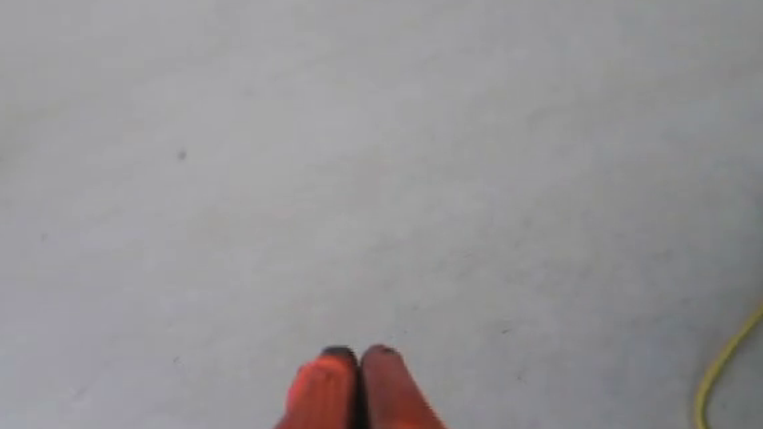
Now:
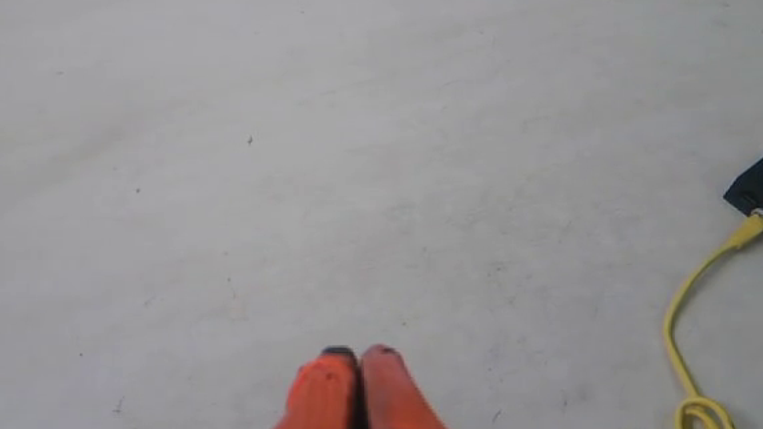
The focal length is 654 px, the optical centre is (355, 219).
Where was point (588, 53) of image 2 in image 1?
[616, 11]
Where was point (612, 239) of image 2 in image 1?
[639, 284]
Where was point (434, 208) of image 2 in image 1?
[425, 248]
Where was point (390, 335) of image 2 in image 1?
hidden
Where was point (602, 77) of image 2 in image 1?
[632, 48]
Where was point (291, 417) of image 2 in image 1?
on the gripper
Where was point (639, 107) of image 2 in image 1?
[676, 92]
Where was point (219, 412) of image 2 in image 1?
out of view
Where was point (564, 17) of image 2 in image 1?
out of view
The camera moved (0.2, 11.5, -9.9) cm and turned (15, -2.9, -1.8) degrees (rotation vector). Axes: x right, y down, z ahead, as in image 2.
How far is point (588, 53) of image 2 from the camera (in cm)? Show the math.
In image 1: (616, 11)
Lens distortion: small
Corrected for the turn = (616, 11) rotated by (-15, 2.9, 1.8) degrees = (646, 195)
Disparity in y = 195 - 53 = 142 px
Pixels from centre = 195 - 219 = -24 px
Depth = (focal length * move down - pixels from centre * move ahead) / disparity = (654 * 11.5 - (-24) * (-9.9)) / 142 = (7521 - 237.6) / 142 = 7283.4 / 142 = 51.3 cm
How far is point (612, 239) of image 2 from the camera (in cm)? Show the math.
In image 1: (639, 284)
Lens distortion: small
Corrected for the turn = (639, 284) rotated by (-15, 2.9, 1.8) degrees = (695, 480)
Disparity in y = 480 - 239 = 241 px
Pixels from centre = 480 - 219 = 261 px
Depth = (focal length * move down - pixels from centre * move ahead) / disparity = (654 * 11.5 - 261 * (-9.9)) / 241 = (7521 - (-2583.9)) / 241 = 10104.9 / 241 = 41.9 cm
